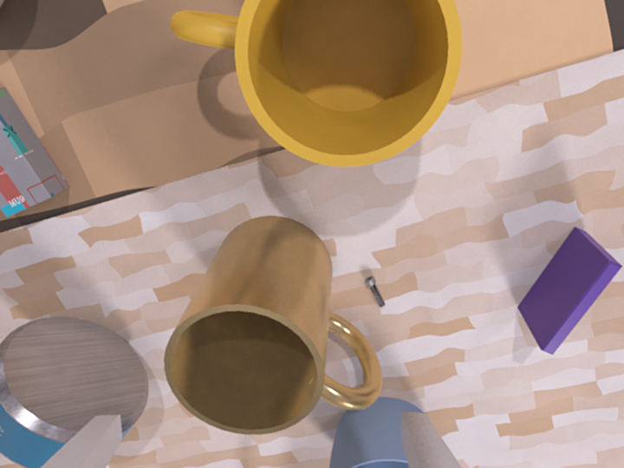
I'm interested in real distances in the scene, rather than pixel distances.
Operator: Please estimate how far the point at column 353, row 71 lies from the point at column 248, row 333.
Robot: 152 mm
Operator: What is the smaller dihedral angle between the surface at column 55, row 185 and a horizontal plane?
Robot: 90 degrees
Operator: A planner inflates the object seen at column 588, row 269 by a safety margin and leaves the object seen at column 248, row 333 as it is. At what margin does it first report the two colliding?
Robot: 81 mm
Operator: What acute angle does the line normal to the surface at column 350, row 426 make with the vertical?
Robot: 84 degrees
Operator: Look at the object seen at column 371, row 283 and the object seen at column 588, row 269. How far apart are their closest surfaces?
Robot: 76 mm
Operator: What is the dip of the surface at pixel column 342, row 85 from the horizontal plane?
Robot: 0 degrees
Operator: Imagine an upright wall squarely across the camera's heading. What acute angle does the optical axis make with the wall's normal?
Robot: 66 degrees
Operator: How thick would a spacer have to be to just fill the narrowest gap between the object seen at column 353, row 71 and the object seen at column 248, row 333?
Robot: 57 mm
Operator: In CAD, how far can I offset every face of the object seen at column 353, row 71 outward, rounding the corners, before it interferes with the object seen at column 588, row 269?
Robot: 115 mm
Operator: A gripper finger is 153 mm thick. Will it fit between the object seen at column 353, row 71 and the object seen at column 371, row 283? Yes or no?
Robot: No
